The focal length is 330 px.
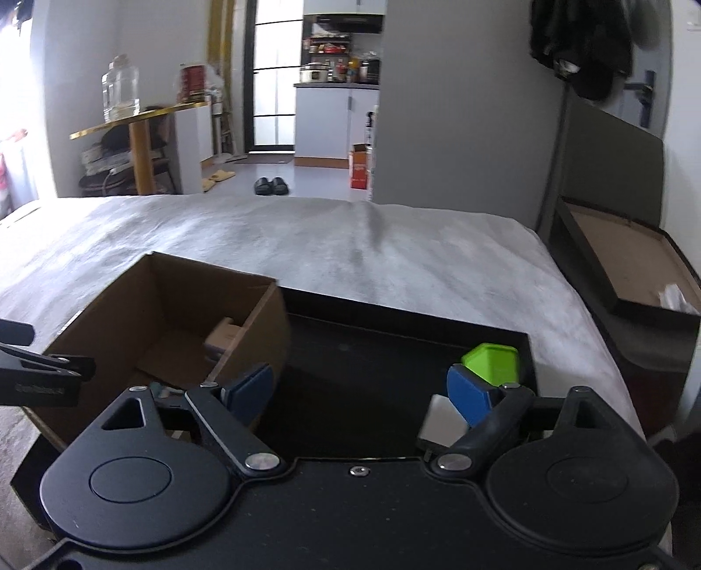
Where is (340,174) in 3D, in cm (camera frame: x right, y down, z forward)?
(-13.9, -82.4, 231.4)

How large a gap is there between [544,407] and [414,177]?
4.788ft

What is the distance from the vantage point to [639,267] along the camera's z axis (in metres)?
0.46

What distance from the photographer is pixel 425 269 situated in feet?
1.45

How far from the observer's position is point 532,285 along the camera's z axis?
0.41 metres

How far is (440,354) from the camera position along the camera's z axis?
0.30 m

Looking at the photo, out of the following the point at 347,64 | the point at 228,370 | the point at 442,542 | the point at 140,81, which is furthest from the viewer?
the point at 347,64

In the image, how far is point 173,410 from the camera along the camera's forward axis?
0.07 m

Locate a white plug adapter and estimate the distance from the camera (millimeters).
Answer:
(440, 419), 223 millimeters

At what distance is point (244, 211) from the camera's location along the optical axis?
0.61 m

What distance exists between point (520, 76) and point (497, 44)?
0.563 feet

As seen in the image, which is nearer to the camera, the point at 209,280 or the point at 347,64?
the point at 209,280

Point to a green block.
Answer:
(490, 358)

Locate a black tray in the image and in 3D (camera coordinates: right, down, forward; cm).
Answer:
(372, 350), at (1.3, 6.0, 30.0)

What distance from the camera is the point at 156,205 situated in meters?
0.64

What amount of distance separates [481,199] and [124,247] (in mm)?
1426

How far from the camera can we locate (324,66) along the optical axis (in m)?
2.12

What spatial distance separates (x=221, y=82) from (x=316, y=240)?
2.90m

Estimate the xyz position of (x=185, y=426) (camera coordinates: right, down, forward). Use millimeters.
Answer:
(-49, 39, 76)

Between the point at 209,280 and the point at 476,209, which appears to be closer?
the point at 209,280
